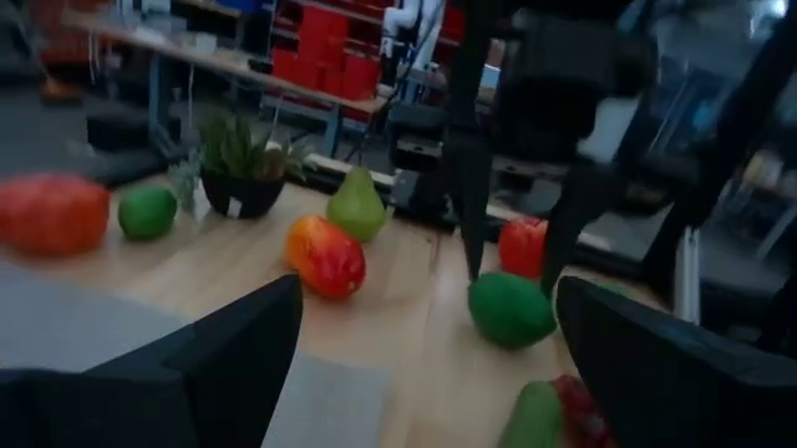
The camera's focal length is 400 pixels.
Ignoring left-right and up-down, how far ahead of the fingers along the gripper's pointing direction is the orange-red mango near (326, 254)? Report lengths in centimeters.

24.9 cm.

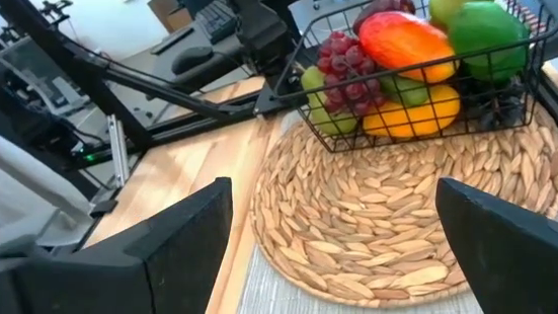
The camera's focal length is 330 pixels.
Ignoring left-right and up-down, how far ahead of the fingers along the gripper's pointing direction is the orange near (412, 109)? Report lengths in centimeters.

25.6 cm.

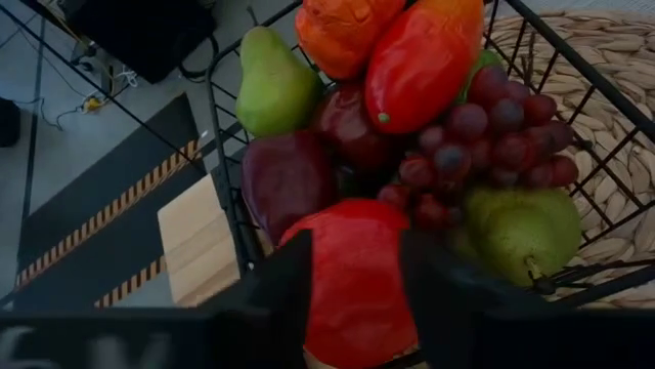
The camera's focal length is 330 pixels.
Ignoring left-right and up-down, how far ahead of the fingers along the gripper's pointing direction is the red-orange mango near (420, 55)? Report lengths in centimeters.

9.1 cm.

